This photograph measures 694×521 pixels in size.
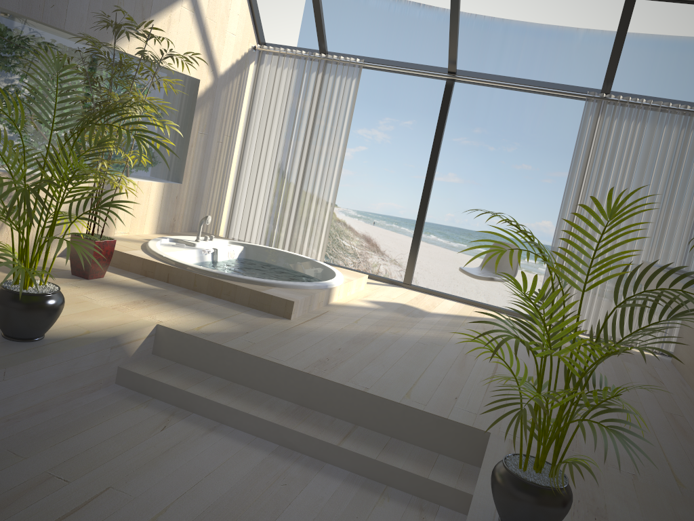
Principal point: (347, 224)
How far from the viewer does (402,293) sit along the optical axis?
5.58 metres

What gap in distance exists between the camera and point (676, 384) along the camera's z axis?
4.26 meters

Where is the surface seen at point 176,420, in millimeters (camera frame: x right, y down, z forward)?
(-797, 915, 2806)

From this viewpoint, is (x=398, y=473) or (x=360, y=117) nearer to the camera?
(x=398, y=473)

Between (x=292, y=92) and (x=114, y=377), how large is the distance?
12.5 ft

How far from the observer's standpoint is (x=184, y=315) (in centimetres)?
355

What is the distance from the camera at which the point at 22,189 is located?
7.76 ft

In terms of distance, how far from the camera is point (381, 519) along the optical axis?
2334 mm

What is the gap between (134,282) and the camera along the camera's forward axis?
4.06 m

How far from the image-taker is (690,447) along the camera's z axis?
3.06 m

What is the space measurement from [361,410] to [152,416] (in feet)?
3.24

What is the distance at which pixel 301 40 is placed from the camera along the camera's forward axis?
49.0 feet

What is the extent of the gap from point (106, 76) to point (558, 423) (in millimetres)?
3954

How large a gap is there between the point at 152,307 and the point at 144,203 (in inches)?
70.3

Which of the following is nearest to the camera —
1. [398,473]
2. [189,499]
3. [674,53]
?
[189,499]

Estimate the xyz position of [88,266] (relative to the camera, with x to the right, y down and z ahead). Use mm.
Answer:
(-1668, 274, 3870)

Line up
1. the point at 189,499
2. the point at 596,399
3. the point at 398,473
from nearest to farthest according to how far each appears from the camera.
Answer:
the point at 596,399 < the point at 189,499 < the point at 398,473

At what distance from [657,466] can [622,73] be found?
13709 mm

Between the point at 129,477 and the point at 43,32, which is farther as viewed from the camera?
the point at 43,32

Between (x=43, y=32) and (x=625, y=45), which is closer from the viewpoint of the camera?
(x=43, y=32)

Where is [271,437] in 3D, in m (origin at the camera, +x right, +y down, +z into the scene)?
(-0.35, 0.99, 2.78)

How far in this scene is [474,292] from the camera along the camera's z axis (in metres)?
15.8

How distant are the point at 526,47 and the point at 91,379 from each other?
14.6m
